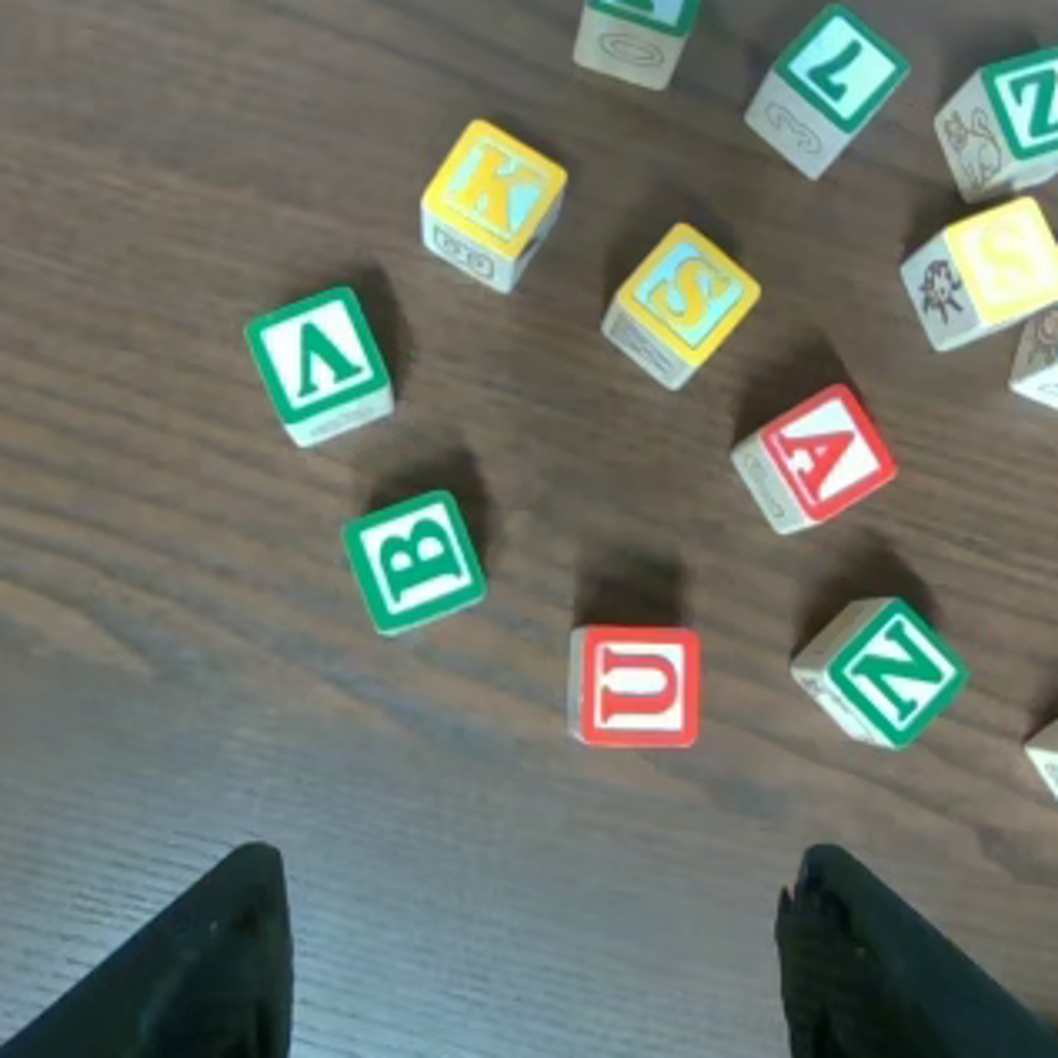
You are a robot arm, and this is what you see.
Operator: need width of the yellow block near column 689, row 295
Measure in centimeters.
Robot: 2.9
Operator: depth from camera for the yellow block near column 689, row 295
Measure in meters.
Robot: 0.292
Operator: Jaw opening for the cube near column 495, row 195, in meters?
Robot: 0.033
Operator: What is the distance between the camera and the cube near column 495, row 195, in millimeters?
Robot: 292
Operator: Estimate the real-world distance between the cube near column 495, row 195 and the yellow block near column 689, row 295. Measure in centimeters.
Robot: 5.9
